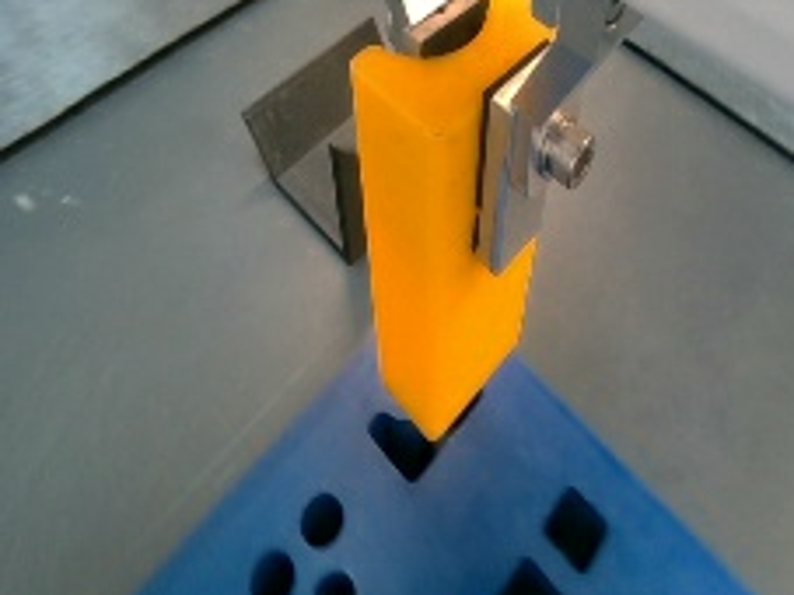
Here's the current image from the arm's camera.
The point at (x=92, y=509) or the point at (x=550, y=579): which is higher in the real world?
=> The point at (x=550, y=579).
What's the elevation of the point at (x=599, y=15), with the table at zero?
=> 22.6 centimetres.
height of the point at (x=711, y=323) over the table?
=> 0.0 centimetres.
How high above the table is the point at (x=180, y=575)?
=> 4.9 centimetres.
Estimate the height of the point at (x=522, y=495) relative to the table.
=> 4.9 centimetres.
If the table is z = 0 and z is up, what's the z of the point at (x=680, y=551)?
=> 5.0 centimetres.
